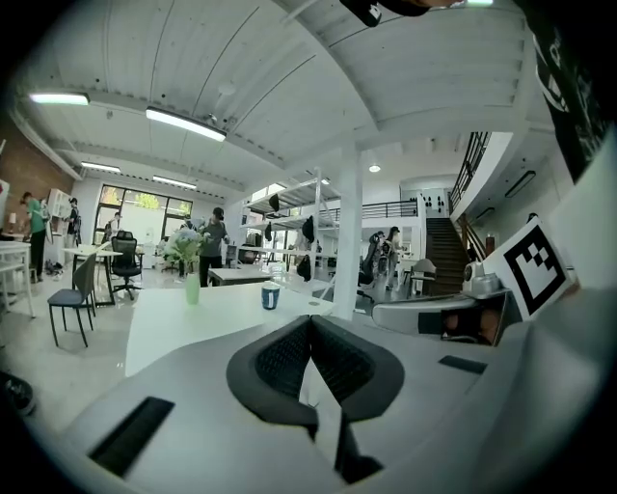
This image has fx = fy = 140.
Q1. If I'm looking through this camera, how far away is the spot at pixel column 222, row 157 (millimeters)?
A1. It's roughly 3211 millimeters from the lens.

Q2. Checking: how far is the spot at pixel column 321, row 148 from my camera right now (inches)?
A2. About 105 inches from the camera.

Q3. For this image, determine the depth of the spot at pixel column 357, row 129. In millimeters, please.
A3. Approximately 2088 millimeters.

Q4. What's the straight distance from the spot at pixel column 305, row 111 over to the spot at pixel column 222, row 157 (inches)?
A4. That's roughly 103 inches.

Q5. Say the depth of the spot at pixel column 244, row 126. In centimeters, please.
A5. Roughly 219 centimeters from the viewpoint.

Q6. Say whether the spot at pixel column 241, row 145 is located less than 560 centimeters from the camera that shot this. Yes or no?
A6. yes

